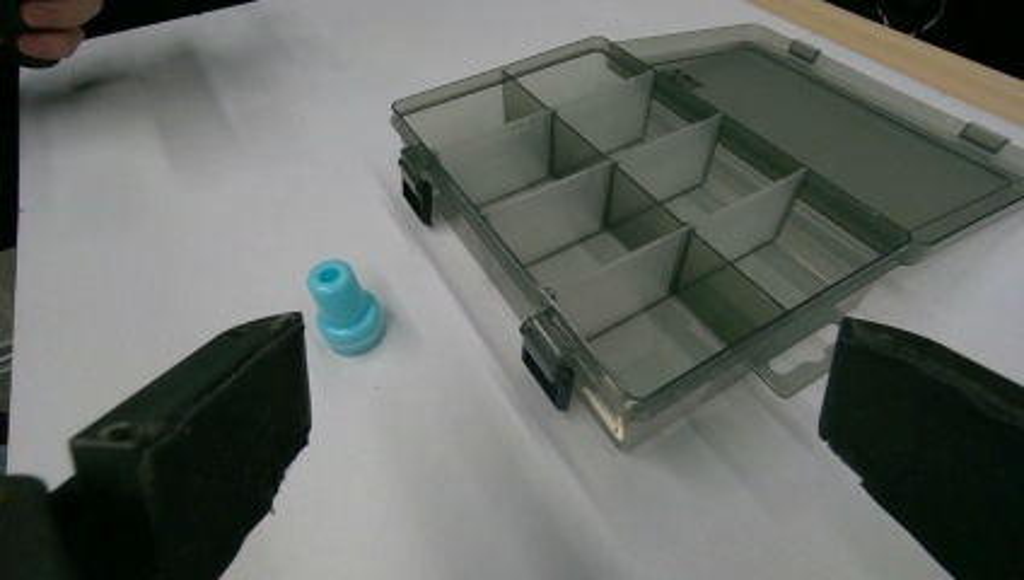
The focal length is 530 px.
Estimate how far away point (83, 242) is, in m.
0.273
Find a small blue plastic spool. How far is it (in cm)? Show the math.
Position in the image: (351, 317)
Endpoints: (322, 263), (366, 352)
Size in pixels = sqrt((366 - 322)**2 + (352 - 263)**2) = 99 px
Actual size ~ 4.0 cm
Distance from the camera = focal length * actual size / size in pixels = 530 * 4.0 / 99 = 21.4 cm
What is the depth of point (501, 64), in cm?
36.6
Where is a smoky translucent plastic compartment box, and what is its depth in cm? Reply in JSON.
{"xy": [684, 182], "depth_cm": 26.4}
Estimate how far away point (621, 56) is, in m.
0.289
